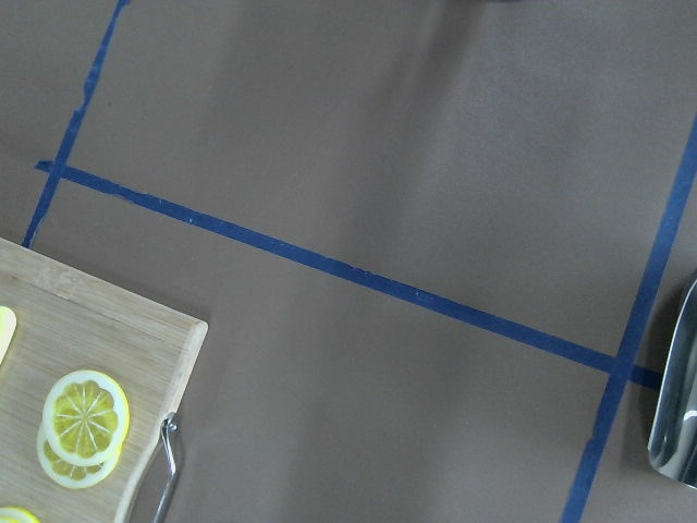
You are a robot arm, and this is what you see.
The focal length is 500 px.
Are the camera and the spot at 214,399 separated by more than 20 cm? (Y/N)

Y.

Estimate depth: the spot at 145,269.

About 34.6 cm.

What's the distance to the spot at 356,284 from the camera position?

About 32.2 cm.

